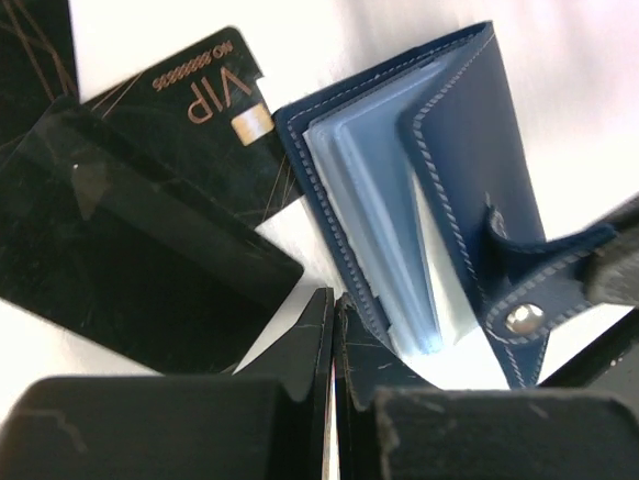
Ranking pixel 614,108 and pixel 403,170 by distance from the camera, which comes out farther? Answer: Pixel 614,108.
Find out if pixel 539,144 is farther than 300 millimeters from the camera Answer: No.
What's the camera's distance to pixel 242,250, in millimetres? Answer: 135 millimeters.
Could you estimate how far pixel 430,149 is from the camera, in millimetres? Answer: 116 millimeters.
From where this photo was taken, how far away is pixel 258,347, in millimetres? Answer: 144 millimeters.
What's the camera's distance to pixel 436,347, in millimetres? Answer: 157 millimeters.
